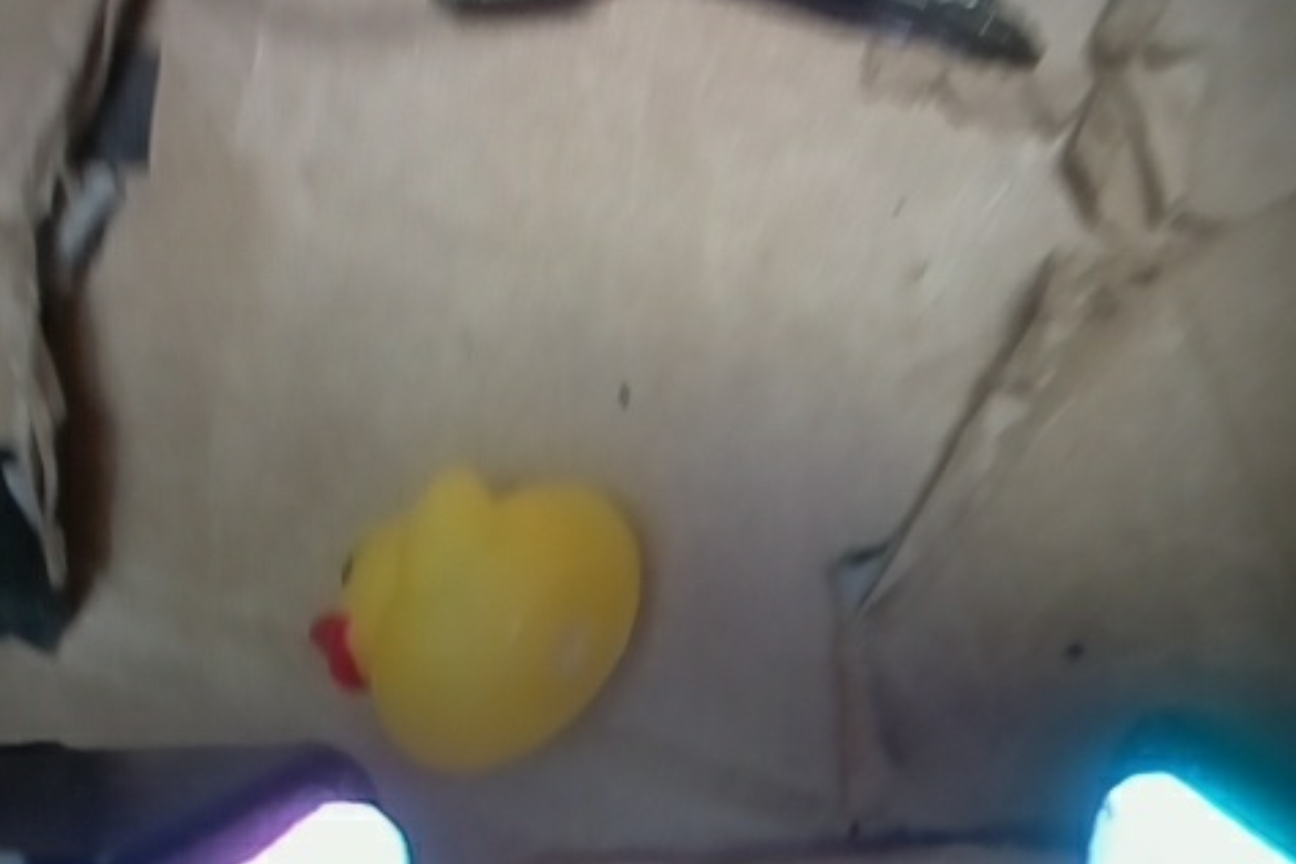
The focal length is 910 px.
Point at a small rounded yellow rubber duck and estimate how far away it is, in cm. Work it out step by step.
Position in the image: (490, 613)
Edge pixels: (379, 707), (616, 501)
Size in the image = √((616 − 379)² + (707 − 501)²) = 314 px
Real size ≈ 3.3 cm
Distance from the camera = focal length × real size / size in the image = 910 × 3.3 / 314 = 9.6 cm
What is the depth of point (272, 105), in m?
0.097
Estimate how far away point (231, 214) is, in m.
0.100
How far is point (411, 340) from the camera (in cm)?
10.3
